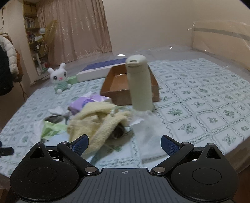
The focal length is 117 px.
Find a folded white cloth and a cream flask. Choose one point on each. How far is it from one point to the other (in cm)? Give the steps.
Folded white cloth: pixel (150, 137), depth ≈ 25.4 cm
Cream flask: pixel (140, 84), depth ≈ 31.6 cm
Gap in the image plane ≈ 13.2 cm
Depth gap = 31.6 - 25.4 = 6.2 cm
Straight-line distance = √(gap in the image plane² + depth gap²) = √(13.2² + 6.2²) = 14.6 cm
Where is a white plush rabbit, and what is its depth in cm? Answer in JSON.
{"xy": [60, 78], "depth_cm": 64.6}
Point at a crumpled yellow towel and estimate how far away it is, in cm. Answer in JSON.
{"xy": [100, 118], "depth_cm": 28.9}
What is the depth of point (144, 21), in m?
1.21
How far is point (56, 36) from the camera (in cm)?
172.5
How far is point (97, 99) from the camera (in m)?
0.36
